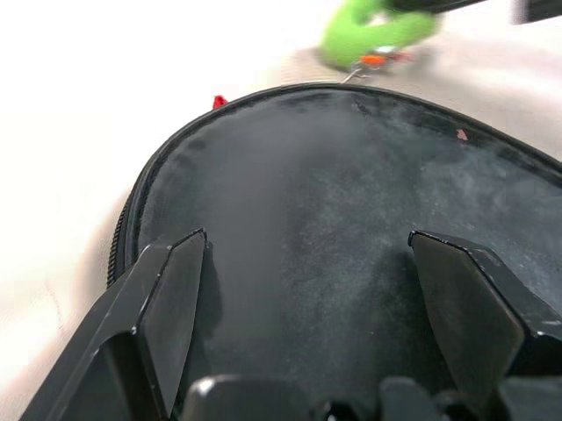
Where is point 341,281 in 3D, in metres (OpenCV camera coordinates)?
(0.018, 0.021, 0.105)

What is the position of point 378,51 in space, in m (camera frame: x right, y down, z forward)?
(0.061, -0.100, 0.214)

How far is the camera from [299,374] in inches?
3.41

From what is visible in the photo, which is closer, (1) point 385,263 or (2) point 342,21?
(1) point 385,263

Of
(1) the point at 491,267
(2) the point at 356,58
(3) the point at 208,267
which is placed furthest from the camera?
(2) the point at 356,58

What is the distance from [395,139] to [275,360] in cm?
11.4

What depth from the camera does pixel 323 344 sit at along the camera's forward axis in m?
0.092

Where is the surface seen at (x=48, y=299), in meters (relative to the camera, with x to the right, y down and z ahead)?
(-0.077, 0.029, 0.113)

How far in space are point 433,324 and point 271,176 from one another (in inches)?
2.95

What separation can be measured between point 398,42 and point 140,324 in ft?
0.722

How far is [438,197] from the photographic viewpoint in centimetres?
13.6

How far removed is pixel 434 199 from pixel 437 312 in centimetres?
6.1

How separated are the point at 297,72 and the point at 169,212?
164 mm

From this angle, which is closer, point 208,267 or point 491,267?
point 491,267

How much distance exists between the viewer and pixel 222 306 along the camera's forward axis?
0.097 meters

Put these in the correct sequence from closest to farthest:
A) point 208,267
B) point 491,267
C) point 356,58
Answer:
point 491,267 < point 208,267 < point 356,58

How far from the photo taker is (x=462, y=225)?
127 millimetres

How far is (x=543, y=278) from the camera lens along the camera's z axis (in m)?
0.113

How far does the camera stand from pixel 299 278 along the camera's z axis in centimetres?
10.5

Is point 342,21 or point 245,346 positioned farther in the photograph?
point 342,21

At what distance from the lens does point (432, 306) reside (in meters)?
0.090

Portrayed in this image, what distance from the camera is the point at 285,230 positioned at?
117 mm

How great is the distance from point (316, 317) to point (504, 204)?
0.309 ft
